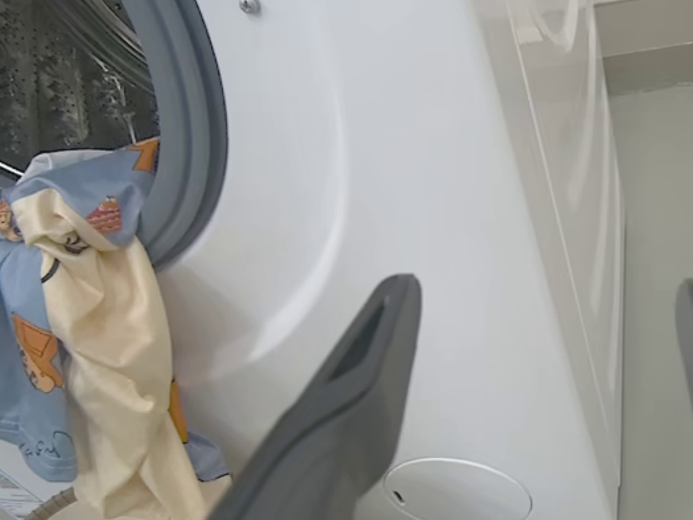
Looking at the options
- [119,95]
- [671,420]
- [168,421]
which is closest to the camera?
[168,421]

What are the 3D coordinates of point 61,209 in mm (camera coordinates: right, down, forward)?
(-142, -28, 379)

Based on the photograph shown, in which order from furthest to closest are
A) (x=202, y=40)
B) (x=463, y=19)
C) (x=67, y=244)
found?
(x=67, y=244) > (x=202, y=40) > (x=463, y=19)

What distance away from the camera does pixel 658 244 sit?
24.96 inches

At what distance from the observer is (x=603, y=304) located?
1.427 feet

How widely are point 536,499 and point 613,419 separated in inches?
2.95

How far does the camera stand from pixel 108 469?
0.452 meters

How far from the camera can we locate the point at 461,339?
34.4 centimetres

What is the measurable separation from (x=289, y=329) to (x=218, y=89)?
0.138 m

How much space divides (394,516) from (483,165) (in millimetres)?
332

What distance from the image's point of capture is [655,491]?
0.465 m

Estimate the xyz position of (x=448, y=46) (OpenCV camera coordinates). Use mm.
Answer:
(37, -79, 234)

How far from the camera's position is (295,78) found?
0.946ft

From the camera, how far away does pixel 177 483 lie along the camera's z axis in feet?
1.473

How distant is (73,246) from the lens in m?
0.389

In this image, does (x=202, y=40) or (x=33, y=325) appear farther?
(x=33, y=325)

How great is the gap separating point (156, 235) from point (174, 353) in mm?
98

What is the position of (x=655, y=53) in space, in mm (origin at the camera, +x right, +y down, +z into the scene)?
(413, -280, 791)

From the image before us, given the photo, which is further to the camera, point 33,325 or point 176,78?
point 33,325

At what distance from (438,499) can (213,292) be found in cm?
21.1

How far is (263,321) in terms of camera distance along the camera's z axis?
40.7cm

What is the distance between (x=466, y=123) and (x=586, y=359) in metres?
0.169

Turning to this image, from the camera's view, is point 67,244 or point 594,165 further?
point 594,165
